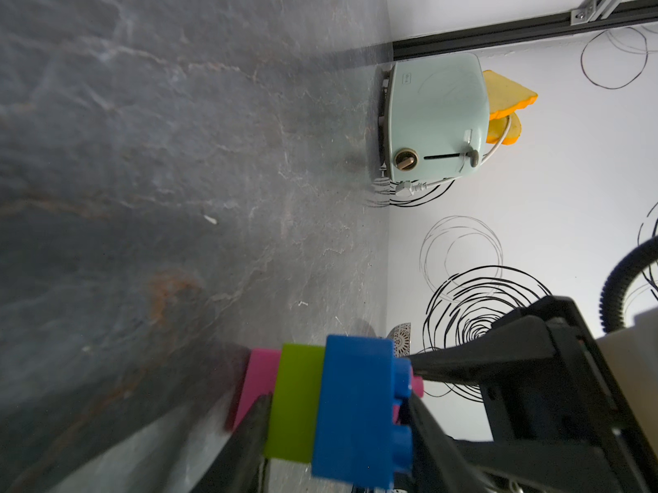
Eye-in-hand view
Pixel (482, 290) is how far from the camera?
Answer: 66.7 centimeters.
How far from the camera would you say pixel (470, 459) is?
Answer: Somewhere near 11.5 centimeters.
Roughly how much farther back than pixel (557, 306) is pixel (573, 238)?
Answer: 45.1 centimeters.
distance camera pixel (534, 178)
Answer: 62.5 centimeters from the camera.
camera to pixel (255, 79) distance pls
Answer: 11.7 centimeters.
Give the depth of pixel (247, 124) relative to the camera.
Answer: Somewhere near 11.2 centimeters.
